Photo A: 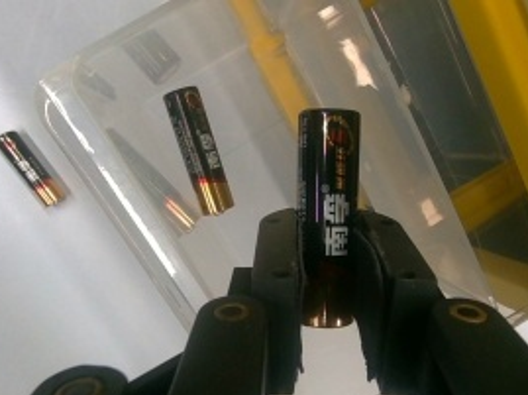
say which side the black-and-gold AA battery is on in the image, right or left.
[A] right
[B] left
B
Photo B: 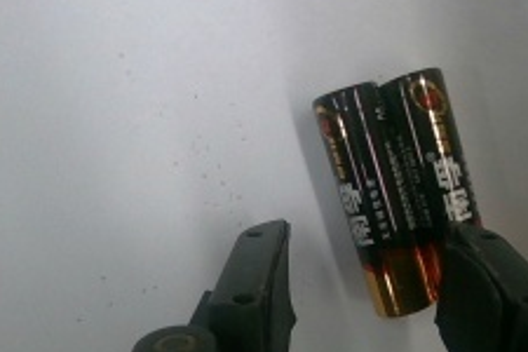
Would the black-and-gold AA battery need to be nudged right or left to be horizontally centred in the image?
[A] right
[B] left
B
